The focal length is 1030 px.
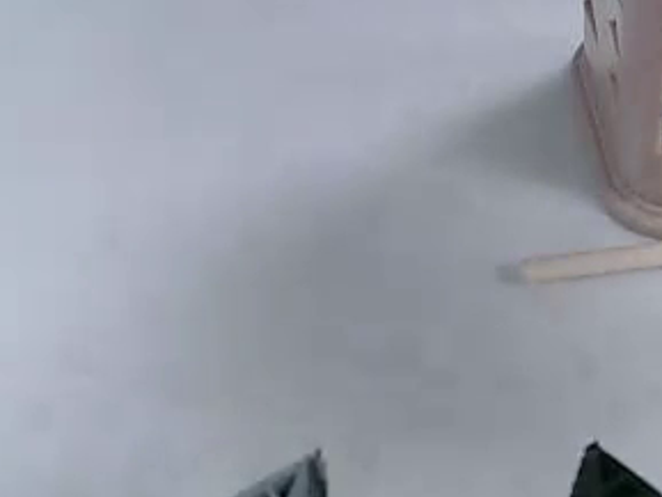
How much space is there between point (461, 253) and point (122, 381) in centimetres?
8.6

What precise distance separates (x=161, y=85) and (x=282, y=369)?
0.11 m

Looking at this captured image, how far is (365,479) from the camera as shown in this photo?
0.710 feet

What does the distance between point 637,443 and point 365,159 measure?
103 mm

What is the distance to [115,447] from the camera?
9.27 inches

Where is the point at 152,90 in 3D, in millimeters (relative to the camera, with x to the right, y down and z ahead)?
(-51, -45, 302)

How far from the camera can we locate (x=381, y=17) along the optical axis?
29.8 cm

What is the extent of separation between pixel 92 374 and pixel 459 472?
0.09 meters

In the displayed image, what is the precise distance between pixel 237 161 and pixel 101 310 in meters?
0.05

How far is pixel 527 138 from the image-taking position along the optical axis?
26.0cm

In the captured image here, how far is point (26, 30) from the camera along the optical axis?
0.33 m

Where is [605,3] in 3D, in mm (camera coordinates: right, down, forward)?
(54, -48, 205)

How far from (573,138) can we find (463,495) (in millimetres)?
97

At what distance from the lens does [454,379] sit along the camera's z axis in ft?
0.74

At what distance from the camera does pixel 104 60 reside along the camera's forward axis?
31.4 cm

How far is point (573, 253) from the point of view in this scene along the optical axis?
0.777 ft

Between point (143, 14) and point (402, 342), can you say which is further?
point (143, 14)

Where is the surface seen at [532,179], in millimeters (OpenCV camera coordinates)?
(49, -17, 252)

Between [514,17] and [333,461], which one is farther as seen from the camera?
[514,17]

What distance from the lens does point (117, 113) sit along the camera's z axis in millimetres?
300
